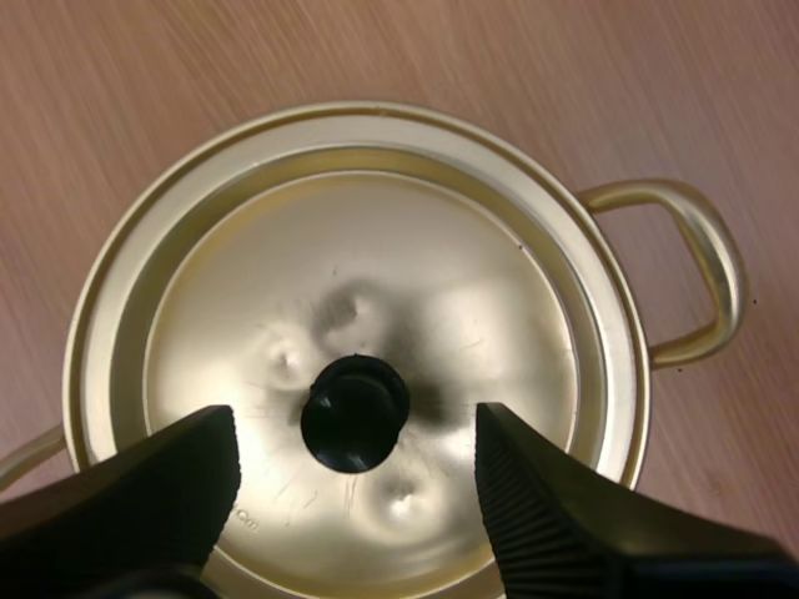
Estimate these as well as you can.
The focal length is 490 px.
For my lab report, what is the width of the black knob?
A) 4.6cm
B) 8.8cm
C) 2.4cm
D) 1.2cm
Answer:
C) 2.4cm
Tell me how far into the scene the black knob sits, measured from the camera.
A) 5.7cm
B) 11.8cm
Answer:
B) 11.8cm
